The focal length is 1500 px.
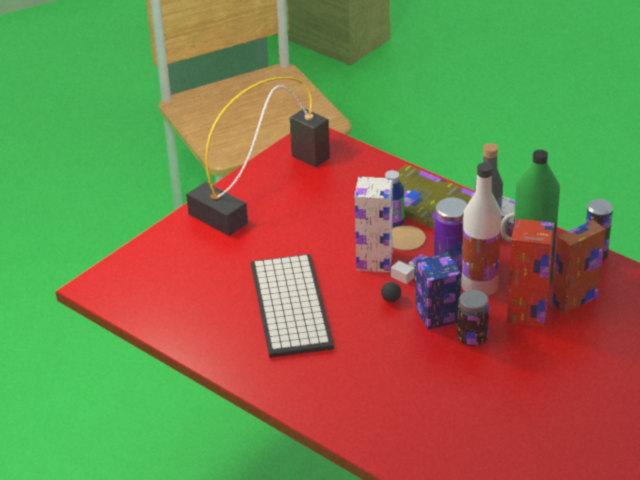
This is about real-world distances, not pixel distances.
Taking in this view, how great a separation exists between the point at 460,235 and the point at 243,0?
4.717 feet

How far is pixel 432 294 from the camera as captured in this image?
2.974 metres

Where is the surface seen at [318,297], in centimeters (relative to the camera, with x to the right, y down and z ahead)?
(-0.3, 11.9, 309.9)

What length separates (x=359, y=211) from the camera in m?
3.090

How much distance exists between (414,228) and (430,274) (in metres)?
0.339

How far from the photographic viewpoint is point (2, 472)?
3.817 metres

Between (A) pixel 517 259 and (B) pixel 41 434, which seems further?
(B) pixel 41 434

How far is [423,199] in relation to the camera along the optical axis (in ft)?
10.990

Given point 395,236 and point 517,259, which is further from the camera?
point 395,236

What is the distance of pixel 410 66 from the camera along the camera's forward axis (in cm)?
531.9

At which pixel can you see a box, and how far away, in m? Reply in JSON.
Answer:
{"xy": [578, 266], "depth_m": 2.997}

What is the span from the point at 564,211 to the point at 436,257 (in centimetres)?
169.3

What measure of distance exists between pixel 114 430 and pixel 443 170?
147.3cm

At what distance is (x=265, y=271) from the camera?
3.172 meters

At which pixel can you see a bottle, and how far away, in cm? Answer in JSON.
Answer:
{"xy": [481, 236], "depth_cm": 301.1}

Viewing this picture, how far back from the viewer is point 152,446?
3.873 m

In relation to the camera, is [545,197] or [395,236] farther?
[395,236]

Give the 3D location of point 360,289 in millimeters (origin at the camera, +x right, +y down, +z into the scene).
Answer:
(85, 103, 3137)

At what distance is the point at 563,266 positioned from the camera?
2.994m
